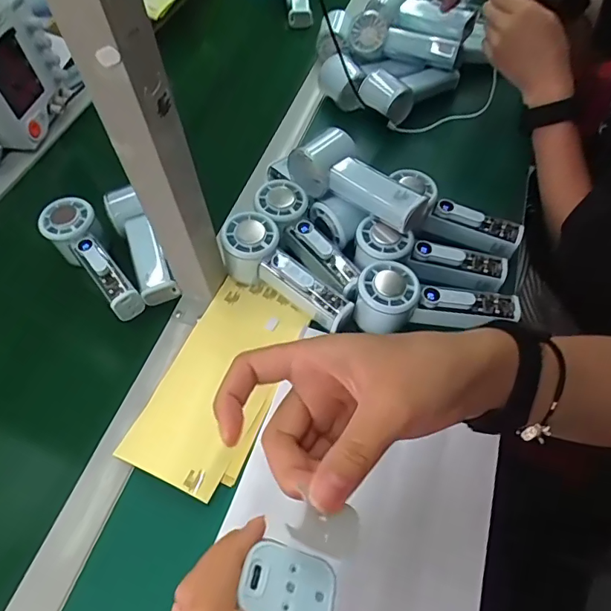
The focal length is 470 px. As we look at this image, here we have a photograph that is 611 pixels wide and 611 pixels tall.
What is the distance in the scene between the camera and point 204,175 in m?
1.014

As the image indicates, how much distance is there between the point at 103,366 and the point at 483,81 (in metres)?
0.836

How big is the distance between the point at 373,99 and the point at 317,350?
0.521 m

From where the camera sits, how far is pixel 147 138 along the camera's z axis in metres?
0.331

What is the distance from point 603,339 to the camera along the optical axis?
0.342m

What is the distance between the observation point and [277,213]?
493 millimetres

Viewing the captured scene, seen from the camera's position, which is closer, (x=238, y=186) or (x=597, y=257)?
(x=597, y=257)

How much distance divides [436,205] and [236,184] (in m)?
0.622

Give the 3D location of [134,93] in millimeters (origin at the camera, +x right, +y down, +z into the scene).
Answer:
(-110, -137, 302)

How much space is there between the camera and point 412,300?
1.438 ft

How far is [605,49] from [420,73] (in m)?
0.412

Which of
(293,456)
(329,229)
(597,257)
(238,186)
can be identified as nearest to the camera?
(293,456)

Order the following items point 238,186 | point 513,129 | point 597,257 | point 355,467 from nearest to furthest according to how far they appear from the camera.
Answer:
point 355,467 < point 597,257 < point 513,129 < point 238,186

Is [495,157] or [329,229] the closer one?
[329,229]

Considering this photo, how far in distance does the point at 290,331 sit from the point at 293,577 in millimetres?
296

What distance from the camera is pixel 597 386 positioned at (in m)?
0.326

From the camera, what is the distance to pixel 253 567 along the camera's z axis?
0.193 metres

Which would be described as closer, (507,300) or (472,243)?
(507,300)

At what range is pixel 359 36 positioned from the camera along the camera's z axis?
65.3 cm

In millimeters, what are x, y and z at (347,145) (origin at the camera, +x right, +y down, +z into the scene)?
(45, -173, 505)

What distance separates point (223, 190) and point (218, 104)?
199mm

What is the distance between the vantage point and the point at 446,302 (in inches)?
17.58

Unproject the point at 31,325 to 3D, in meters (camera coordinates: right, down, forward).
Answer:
(-0.493, 0.037, 0.842)
